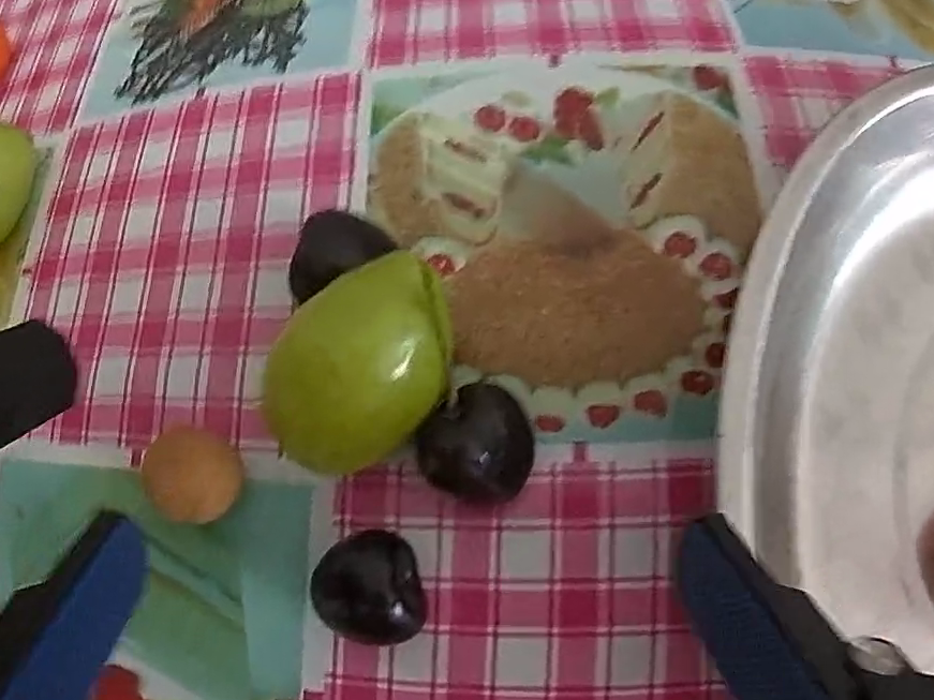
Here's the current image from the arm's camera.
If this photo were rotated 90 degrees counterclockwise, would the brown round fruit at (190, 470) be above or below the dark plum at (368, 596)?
below
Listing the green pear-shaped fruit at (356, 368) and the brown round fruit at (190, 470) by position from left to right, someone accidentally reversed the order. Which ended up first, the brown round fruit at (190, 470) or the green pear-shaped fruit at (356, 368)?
the green pear-shaped fruit
